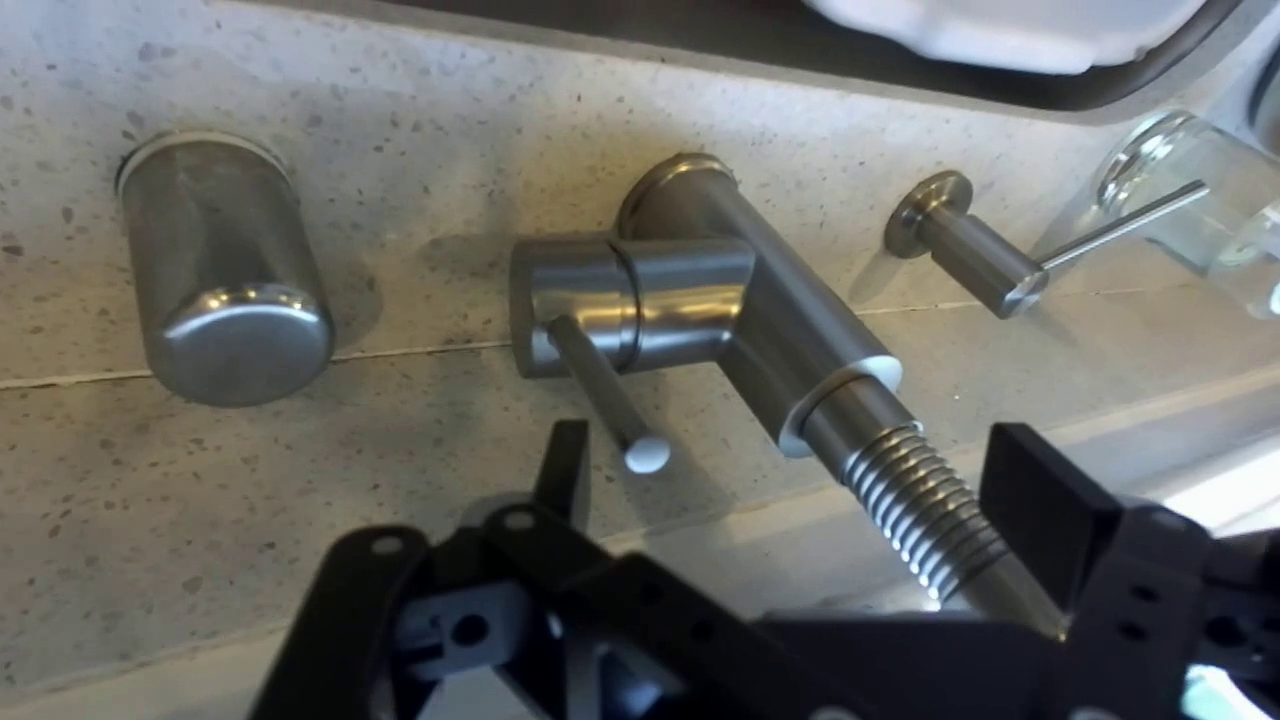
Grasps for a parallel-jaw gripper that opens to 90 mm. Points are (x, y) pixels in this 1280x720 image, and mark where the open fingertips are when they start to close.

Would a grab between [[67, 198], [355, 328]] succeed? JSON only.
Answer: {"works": true}

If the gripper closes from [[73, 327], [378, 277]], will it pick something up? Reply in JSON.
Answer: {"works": true}

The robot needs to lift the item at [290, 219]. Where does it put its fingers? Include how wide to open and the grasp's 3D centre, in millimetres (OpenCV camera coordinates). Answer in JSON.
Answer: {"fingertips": [[83, 286], [356, 260]], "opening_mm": 63, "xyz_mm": [-109, -24, 193]}

